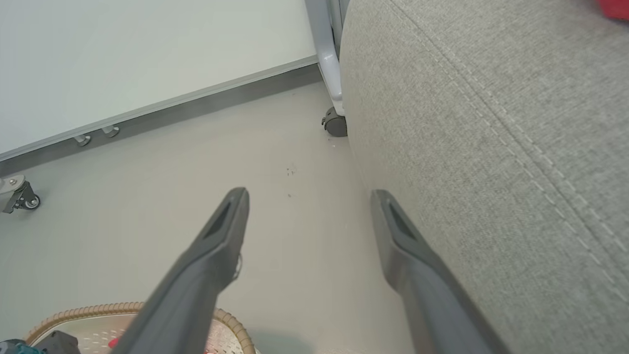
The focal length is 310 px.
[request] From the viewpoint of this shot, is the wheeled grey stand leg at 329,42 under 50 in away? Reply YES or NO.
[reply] YES
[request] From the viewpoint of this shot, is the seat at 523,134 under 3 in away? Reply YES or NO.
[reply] NO
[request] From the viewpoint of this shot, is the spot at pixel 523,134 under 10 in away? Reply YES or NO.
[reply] YES
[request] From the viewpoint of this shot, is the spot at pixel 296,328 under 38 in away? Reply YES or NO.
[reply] YES
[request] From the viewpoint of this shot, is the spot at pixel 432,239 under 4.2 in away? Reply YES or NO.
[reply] NO
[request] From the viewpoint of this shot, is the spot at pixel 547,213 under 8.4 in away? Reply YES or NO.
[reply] YES
